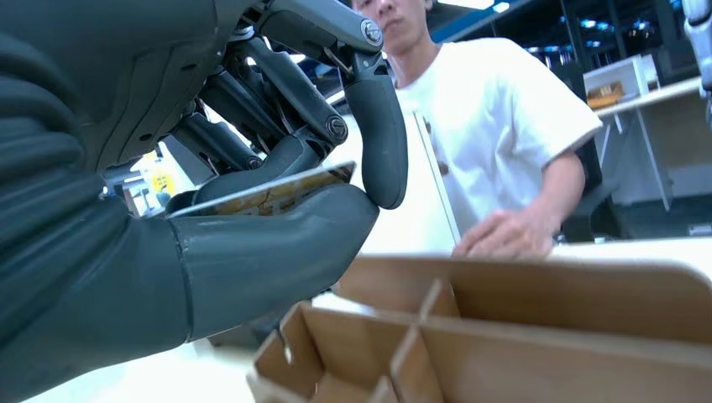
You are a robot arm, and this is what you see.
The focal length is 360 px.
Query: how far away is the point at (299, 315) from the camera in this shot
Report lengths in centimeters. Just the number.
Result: 22.8
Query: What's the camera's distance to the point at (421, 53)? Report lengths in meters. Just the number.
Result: 0.758
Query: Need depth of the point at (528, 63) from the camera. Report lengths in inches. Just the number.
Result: 26.8
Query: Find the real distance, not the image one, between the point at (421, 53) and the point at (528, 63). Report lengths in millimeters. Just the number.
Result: 210
